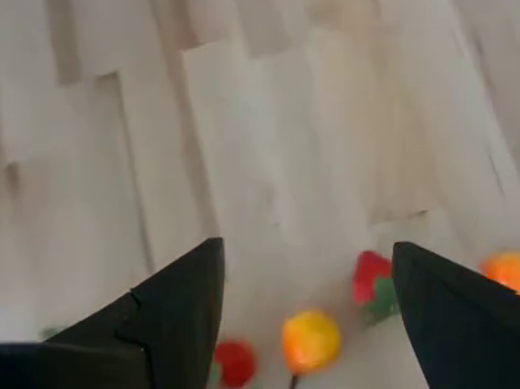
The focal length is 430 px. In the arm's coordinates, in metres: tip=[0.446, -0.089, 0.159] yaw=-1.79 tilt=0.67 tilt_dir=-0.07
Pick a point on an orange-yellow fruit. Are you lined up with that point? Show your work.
Orange-yellow fruit: at (510, 269)
Where the gripper would land, going straight down: (318, 290)
Error right in the image ≈ 0.097 m
Error up in the image ≈ 0.008 m
Image right, in the arm's axes = (cos(yaw), sin(yaw)) = (cos(-1.79), sin(-1.79)) = (-0.217, -0.976)
Image up, in the arm's axes = (-sin(yaw), cos(yaw)) = (0.976, -0.217)
Move = error right · image right + error up · image up = 0.097 · (-0.217, -0.976) + 0.008 · (0.976, -0.217) = (-0.013, -0.096) m
New position = tip + move = (0.446, -0.089) + (-0.013, -0.096) = (0.433, -0.185) m
Length of the move = √((-0.013)² + (-0.096)²) = 0.097 m
Lined up (within 0.02 m)? 0.097 ≥ 0.02, so no
